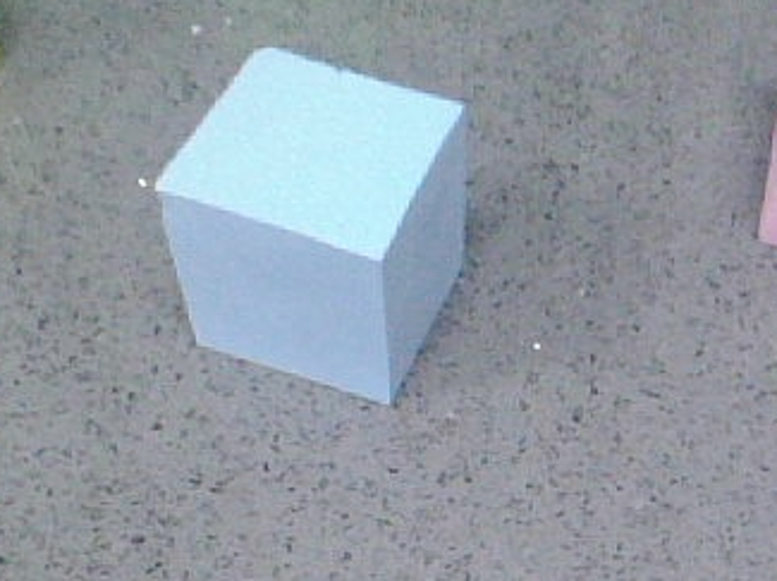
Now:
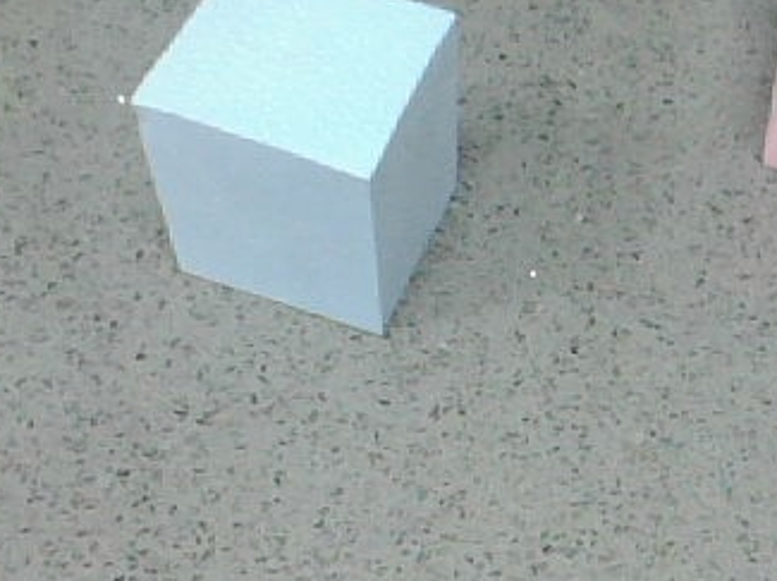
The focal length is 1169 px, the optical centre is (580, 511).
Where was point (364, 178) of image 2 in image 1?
[376, 259]
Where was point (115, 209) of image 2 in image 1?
[135, 286]
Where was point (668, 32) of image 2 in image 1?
[666, 116]
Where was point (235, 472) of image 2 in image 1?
[247, 538]
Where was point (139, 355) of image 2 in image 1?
[156, 425]
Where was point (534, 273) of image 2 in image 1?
[538, 345]
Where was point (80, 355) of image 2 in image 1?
[98, 425]
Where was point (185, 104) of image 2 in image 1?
[204, 189]
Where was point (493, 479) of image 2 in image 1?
[498, 544]
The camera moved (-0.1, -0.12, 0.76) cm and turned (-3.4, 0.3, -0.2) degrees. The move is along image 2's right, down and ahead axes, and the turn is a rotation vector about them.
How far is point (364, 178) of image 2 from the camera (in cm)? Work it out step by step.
Match in image 1: (376, 259)
Lens distortion: small
Without the rotation = (376, 259) rotated by (3.4, -0.3, 0.2) degrees = (368, 184)
Disparity in y = 184 − 178 = 6 px, too small to triangulate
Estimated depth ≈ 27.2 cm
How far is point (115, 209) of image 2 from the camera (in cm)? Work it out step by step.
Match in image 1: (135, 286)
Lens distortion: small
Without the rotation = (135, 286) rotated by (3.4, -0.3, 0.2) degrees = (123, 211)
Disparity in x = 123 − 115 = 8 px, too small to triangulate
Estimated depth ≈ 33.4 cm
